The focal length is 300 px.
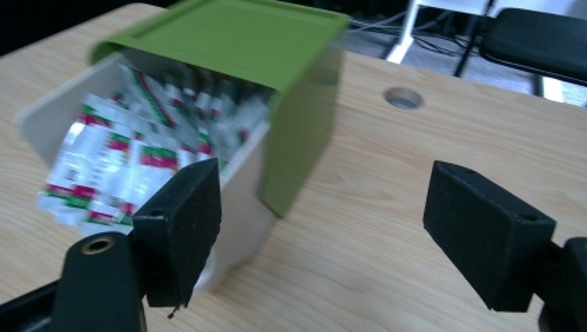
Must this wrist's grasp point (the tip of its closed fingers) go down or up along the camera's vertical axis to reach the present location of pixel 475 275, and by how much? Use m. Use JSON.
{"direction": "down", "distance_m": 0.020}

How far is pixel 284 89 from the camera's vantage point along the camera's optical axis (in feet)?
0.538

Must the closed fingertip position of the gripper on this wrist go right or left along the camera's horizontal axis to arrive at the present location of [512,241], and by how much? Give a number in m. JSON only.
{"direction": "right", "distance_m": 0.039}

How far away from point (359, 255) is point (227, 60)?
0.173 m

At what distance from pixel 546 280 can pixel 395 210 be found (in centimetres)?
20.7

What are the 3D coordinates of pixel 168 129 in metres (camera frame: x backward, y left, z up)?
(-0.205, 0.085, 0.026)

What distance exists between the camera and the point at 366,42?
1761 millimetres

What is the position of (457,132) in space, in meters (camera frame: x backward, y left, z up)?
(-0.342, -0.189, 0.040)

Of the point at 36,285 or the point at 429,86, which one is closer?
the point at 36,285

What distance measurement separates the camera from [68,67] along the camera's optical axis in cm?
42.6

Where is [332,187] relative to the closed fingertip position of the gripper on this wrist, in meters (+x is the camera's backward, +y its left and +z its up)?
(-0.171, -0.029, -0.011)

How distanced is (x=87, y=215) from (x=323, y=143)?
7.98 inches

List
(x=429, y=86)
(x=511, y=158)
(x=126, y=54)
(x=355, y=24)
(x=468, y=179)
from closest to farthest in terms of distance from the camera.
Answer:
(x=468, y=179) < (x=126, y=54) < (x=511, y=158) < (x=429, y=86) < (x=355, y=24)

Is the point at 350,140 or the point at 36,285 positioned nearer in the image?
the point at 36,285

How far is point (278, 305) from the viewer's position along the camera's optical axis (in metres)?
0.210

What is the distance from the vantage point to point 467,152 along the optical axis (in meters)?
0.319

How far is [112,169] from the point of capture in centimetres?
19.1

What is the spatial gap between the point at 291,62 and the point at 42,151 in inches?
6.57

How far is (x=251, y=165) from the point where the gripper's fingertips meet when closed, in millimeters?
59

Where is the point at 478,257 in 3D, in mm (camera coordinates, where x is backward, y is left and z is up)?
(-75, -47, -23)

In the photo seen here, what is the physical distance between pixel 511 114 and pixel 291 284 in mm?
342

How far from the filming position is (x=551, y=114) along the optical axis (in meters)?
0.366

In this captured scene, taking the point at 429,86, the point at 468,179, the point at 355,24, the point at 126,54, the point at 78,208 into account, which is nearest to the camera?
the point at 468,179

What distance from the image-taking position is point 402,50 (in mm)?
1666

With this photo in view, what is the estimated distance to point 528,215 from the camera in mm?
65

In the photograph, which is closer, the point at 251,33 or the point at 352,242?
the point at 251,33

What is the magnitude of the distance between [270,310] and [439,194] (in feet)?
0.524
